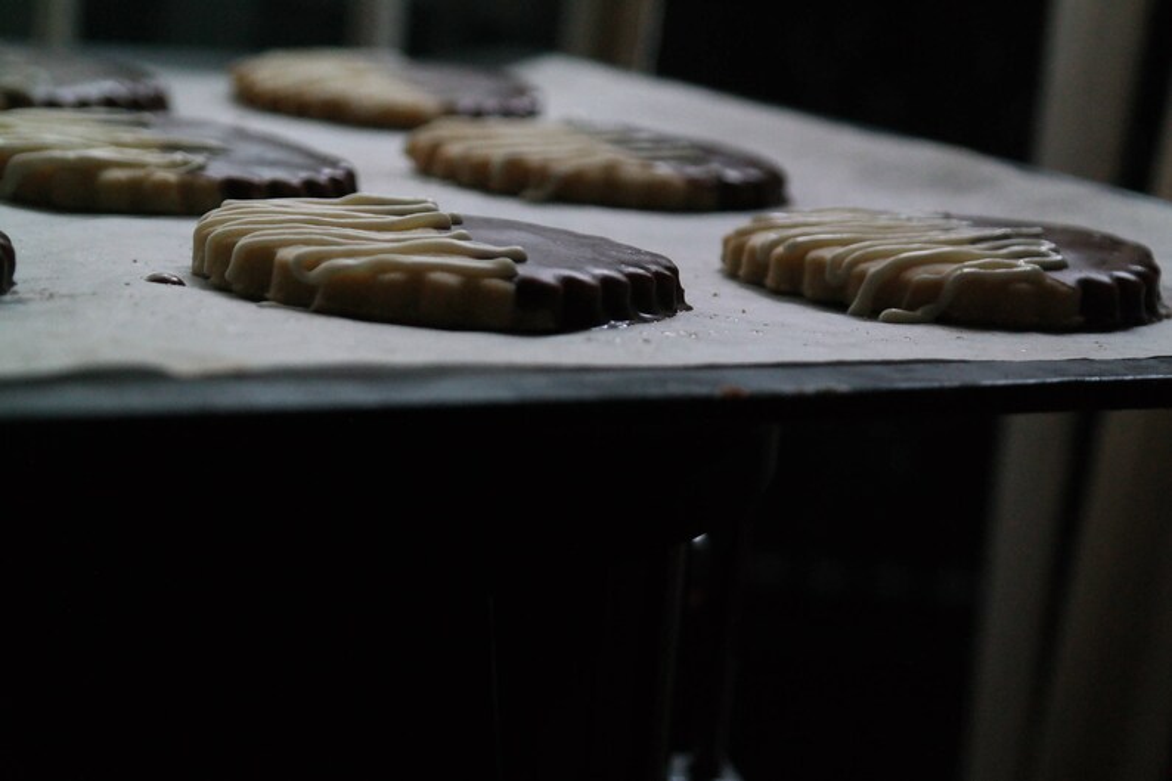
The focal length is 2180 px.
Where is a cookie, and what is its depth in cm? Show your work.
Location: (431, 265)
Edge pixels: (192, 242), (684, 296)
Apparent span = √((684 − 192)² + (296 − 242)²) = 495 px
Physical span ≈ 6.7 cm
Depth = focal length × physical span / apparent span = 2180 × 6.7 / 495 = 29.5 cm
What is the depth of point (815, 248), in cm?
33.1
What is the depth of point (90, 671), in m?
0.27
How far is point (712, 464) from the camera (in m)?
0.28
